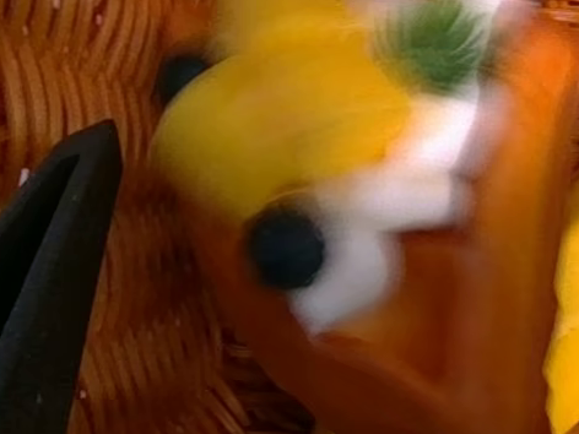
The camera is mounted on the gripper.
| farther from camera (point (49, 288) vs point (351, 201)) | point (351, 201) |
| point (49, 288) → point (54, 71) length | 5.6 centimetres |
| depth at point (309, 379) | 14.2 centimetres |
| far object point (54, 71) vs point (172, 323) | point (172, 323) |
| point (364, 419) depth (from camera) | 14.0 centimetres |
| point (330, 147) depth (from camera) | 13.6 centimetres |
